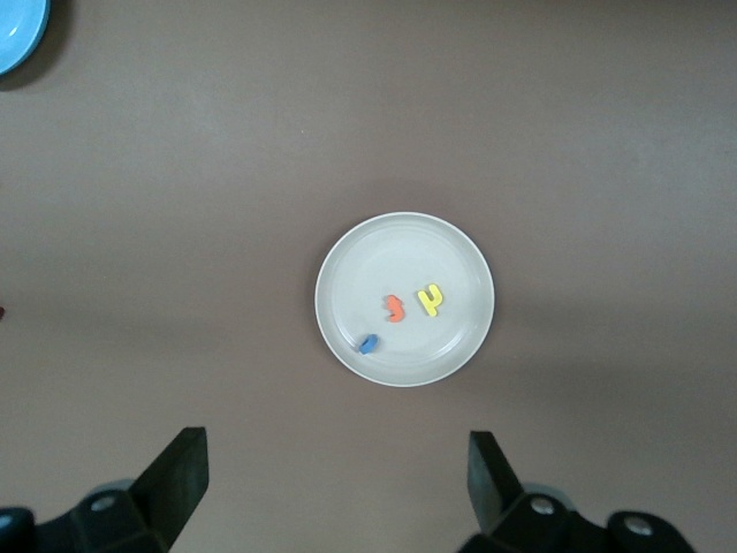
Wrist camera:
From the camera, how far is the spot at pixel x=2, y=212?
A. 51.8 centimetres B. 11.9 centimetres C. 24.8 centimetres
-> A
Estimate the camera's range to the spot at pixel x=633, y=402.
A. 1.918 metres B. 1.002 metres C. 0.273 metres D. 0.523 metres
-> D
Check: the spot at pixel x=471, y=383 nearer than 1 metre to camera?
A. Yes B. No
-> A
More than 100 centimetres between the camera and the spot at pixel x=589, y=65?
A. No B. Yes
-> A
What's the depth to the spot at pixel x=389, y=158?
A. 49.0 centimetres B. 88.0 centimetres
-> A
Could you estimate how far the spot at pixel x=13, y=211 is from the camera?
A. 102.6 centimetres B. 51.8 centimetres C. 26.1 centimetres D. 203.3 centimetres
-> B
